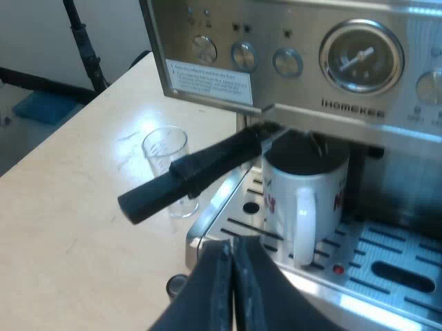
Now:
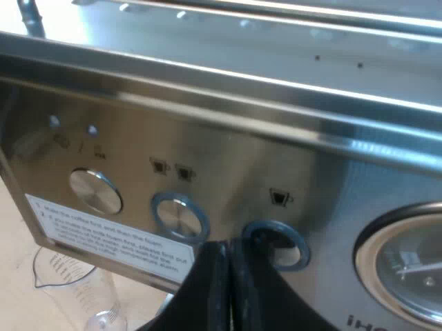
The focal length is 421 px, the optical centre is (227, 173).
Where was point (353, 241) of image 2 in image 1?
[318, 52]
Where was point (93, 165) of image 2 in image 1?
[204, 32]
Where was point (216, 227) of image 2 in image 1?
[260, 59]
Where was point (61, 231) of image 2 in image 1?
[182, 81]
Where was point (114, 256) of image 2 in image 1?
[209, 92]
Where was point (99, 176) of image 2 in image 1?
[207, 39]
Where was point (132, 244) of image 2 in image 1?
[219, 81]
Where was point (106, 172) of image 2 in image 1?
[210, 35]
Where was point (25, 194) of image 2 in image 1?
[166, 59]
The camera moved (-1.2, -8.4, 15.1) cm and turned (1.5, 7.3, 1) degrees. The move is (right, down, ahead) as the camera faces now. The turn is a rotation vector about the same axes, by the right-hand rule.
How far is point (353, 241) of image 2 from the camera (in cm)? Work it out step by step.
Match in image 1: (318, 52)
Lens distortion: small
With the camera's turn undone = (318, 52) rotated by (-1.5, -7.3, -1) degrees = (261, 65)
Parallax in y = 65 - 241 = -176 px
Pixels from centre = 65 - 173 = -108 px
Depth = (focal length * move down - pixels from centre * move ahead) / parallax = (421 * (-8.4) - (-108) * 15.1) / (-176) = (-3536.4 - (-1630.8)) / (-176) = -1905.6 / (-176) = 10.8 cm
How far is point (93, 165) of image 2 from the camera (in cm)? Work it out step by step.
Match in image 1: (204, 32)
Lens distortion: small
With the camera's turn undone = (204, 32) rotated by (-1.5, -7.3, -1) degrees = (148, 43)
Parallax in y = 43 - 165 = -122 px
Pixels from centre = 43 - 173 = -130 px
Depth = (focal length * move down - pixels from centre * move ahead) / parallax = (421 * (-8.4) - (-130) * 15.1) / (-122) = (-3536.4 - (-1963)) / (-122) = -1573.4 / (-122) = 12.9 cm
